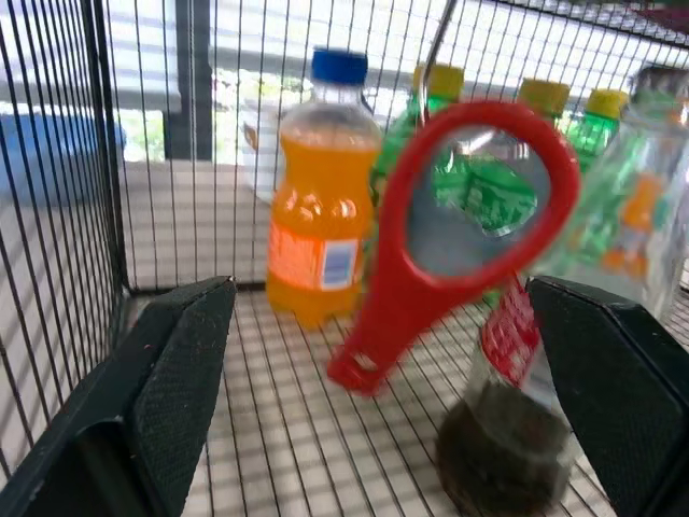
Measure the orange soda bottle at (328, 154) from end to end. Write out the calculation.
True size ≈ 16.7 cm
Endpoints: (309, 328), (340, 51)
Size in pixels = √((340 − 309)² + (328 − 51)²) = 279 px
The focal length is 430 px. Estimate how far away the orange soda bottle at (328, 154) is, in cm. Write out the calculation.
Depth = focal length × true size / size in pixels = 430 × 16.7 / 279 = 25.7 cm
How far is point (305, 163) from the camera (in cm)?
24.2
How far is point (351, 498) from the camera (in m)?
0.189
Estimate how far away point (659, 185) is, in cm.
13.0
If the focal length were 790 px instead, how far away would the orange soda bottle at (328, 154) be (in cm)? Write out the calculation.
Depth = focal length × true size / size in pixels = 790 × 16.7 / 279 = 47.3 cm
